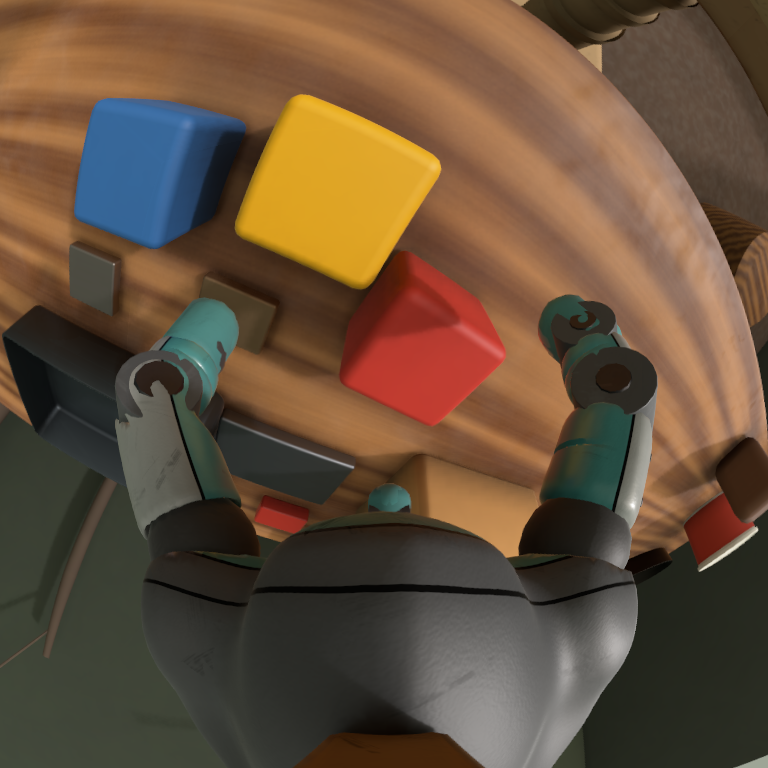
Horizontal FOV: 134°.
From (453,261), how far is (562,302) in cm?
9.2

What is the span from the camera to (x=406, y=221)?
106 millimetres

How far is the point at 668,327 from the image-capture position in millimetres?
190

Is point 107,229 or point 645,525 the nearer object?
point 107,229

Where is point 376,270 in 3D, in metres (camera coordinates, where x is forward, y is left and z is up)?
(0.118, 0.003, 0.043)

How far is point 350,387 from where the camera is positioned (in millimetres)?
153

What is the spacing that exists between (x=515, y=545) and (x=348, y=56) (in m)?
0.355

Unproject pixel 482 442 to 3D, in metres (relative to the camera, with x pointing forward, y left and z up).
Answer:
(0.270, -0.084, -0.050)

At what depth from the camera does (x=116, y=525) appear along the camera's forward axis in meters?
1.476

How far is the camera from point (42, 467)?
1325 mm

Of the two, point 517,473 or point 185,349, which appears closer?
point 185,349

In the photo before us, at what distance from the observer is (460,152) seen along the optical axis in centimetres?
13.3

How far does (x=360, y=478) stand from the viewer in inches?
11.98

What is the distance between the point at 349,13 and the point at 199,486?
7.82 inches

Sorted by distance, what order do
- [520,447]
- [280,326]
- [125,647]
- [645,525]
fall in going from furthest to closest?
1. [125,647]
2. [645,525]
3. [520,447]
4. [280,326]

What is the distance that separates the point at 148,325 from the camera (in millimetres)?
195

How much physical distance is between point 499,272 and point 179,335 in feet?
0.540

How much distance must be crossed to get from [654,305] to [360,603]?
26.5 cm

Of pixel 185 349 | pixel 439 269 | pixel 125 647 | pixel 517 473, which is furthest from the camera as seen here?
pixel 125 647

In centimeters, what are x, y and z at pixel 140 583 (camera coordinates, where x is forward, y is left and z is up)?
(133.7, 146.9, -120.4)

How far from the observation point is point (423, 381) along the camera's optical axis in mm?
150

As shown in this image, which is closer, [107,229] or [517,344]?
[107,229]

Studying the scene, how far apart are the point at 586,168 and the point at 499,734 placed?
0.215 metres
